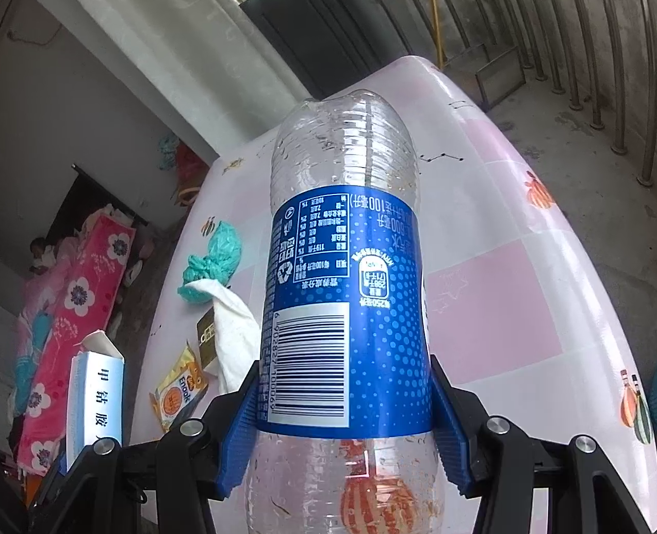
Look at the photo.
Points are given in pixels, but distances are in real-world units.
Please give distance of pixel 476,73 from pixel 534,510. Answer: approx. 134.1 cm
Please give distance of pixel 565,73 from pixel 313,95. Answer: approx. 99.5 cm
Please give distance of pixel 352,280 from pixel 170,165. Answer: approx. 175.4 cm
